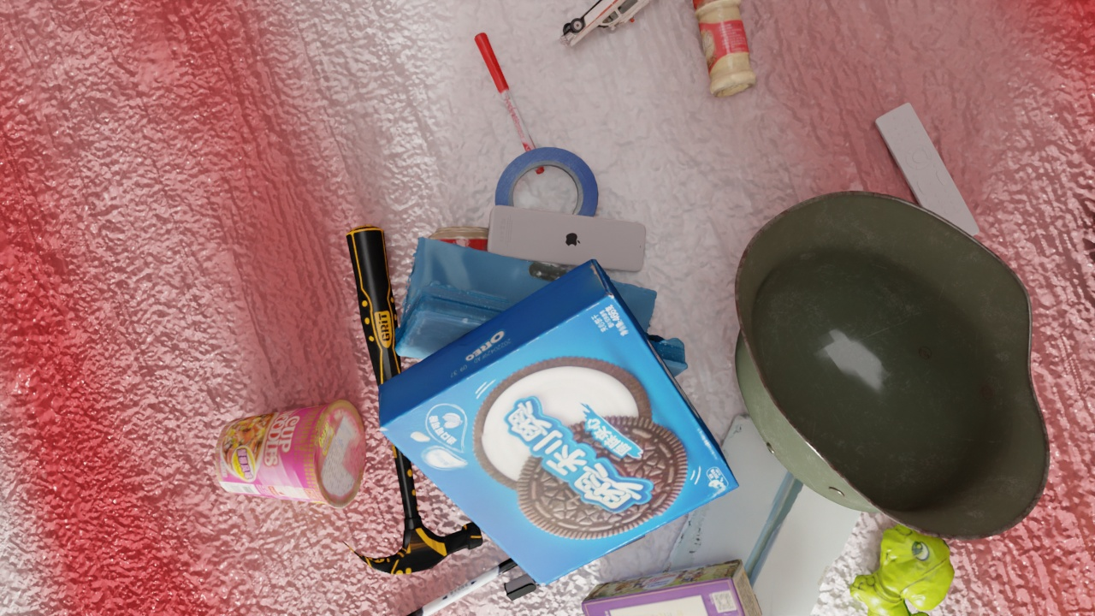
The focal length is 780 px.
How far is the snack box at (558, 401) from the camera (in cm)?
62.0
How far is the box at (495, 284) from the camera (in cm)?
66.5
